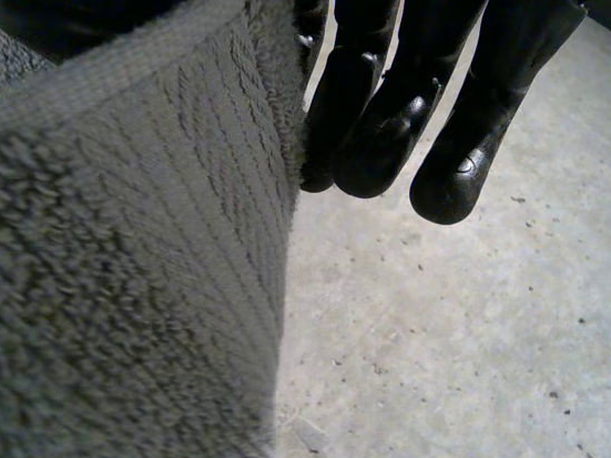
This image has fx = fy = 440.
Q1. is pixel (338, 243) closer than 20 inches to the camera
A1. No

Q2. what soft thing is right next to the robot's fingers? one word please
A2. towel

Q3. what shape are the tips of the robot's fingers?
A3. the fingertips are rounded.

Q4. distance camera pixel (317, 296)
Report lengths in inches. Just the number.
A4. 22.4

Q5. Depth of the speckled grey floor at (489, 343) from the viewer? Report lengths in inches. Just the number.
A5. 22.7

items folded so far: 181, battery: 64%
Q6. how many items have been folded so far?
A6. 181 items have been folded so far.

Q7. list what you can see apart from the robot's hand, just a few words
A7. a grey towel and a speckled floor

